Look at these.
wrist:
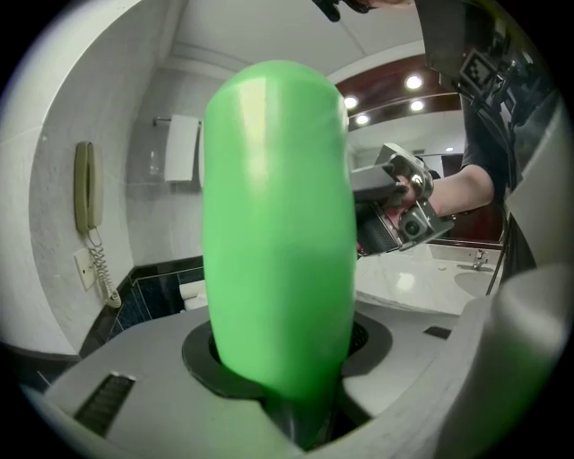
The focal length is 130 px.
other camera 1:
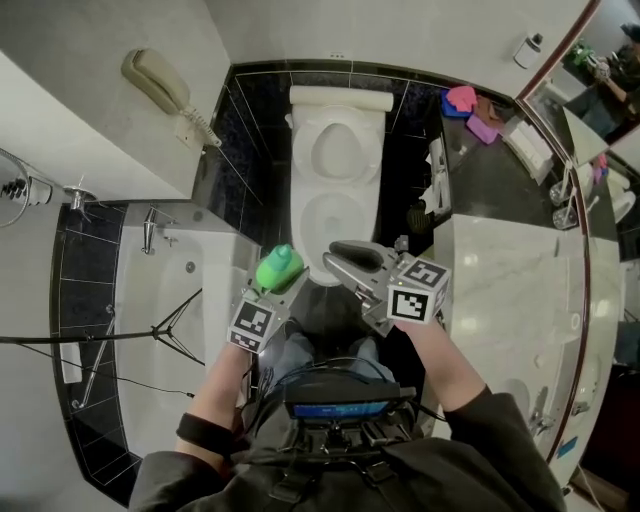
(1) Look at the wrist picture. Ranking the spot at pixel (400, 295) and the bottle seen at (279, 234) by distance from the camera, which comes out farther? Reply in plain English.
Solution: It would be the spot at pixel (400, 295).
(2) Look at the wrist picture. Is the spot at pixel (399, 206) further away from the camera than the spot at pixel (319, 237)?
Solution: Yes.
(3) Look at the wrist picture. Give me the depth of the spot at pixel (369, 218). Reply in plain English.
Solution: Maybe 15.3 centimeters.
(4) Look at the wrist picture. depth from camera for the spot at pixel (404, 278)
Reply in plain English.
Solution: Roughly 50.2 centimeters from the viewpoint.
